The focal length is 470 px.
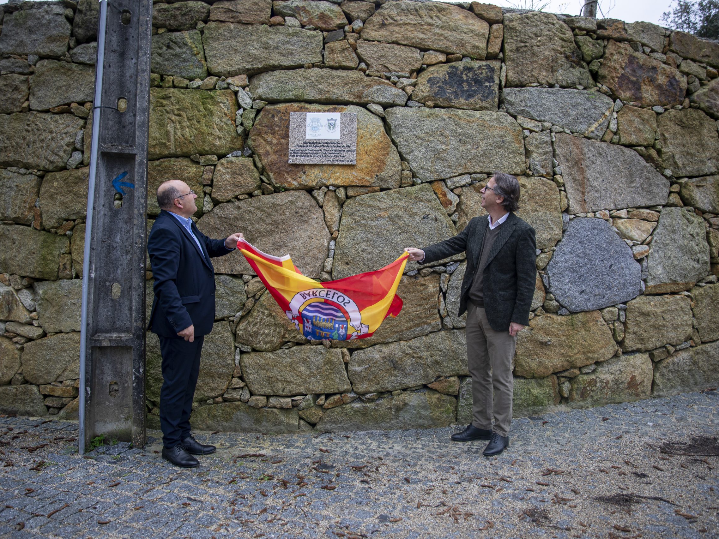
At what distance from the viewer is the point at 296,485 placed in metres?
2.82

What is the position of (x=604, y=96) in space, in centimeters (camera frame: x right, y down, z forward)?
(216, -153, 414)

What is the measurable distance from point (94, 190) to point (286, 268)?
143 centimetres

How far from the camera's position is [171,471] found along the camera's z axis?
295 cm

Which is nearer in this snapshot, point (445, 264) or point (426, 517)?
point (426, 517)

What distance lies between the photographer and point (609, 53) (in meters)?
4.14

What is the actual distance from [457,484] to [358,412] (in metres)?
1.10

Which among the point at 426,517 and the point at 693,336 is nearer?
the point at 426,517

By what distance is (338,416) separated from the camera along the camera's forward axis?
3743 millimetres

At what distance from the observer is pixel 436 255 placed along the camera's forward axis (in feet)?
11.6

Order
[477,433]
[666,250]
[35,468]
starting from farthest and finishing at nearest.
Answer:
1. [666,250]
2. [477,433]
3. [35,468]

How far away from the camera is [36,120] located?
3.79 m

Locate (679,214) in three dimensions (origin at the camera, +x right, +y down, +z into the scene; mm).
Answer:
(2940, -508, 4317)

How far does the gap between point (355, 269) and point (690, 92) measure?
3564mm

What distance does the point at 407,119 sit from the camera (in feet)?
12.6

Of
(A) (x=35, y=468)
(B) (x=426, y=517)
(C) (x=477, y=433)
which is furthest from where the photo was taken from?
(C) (x=477, y=433)

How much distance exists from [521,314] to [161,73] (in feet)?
10.9

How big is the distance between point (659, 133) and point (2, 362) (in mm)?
6028

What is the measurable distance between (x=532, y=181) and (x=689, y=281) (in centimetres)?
184

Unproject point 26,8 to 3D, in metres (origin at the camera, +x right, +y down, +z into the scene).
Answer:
(-2.73, -2.13, 3.81)

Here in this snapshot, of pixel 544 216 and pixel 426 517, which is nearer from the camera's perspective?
pixel 426 517

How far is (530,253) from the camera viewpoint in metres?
3.25

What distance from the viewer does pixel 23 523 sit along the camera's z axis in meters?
2.36
